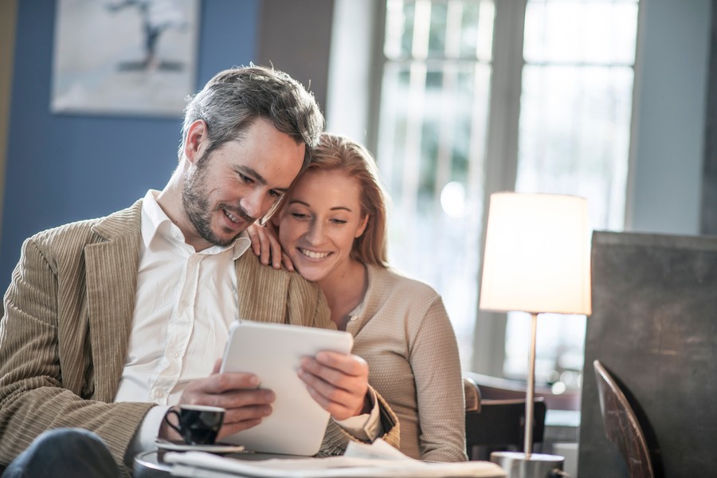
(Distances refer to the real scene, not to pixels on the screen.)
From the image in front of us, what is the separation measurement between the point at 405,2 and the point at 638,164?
5.40ft

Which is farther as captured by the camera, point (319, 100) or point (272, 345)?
point (319, 100)

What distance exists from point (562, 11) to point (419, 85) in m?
0.88

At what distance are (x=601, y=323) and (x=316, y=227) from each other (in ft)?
3.52

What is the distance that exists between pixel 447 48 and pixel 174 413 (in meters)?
6.73

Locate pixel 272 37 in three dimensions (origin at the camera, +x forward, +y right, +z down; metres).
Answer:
(8.36, -0.40, -0.95)

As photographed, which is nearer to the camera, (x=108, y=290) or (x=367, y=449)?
(x=367, y=449)

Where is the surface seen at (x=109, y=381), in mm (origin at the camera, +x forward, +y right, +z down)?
(3743, -525, 300)

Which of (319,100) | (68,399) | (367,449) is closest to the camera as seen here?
(367,449)

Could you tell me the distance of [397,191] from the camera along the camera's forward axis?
9.77 metres

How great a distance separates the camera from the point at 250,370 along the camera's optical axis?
2882 mm

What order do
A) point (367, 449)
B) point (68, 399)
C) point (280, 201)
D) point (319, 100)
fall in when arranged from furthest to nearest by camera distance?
point (319, 100) > point (280, 201) > point (68, 399) > point (367, 449)

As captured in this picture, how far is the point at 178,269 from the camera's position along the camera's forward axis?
4.04m

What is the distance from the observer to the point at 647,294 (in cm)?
494

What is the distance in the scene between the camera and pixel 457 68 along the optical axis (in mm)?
9686

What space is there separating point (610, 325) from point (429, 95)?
4.90m

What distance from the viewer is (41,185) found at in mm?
8998

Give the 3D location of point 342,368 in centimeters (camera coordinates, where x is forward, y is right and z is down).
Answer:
(287, -3, 21)

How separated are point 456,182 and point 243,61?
1.63m

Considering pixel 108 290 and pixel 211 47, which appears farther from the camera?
pixel 211 47

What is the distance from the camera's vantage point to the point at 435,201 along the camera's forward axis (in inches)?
382

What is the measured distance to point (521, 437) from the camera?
16.7ft

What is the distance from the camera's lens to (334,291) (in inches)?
179
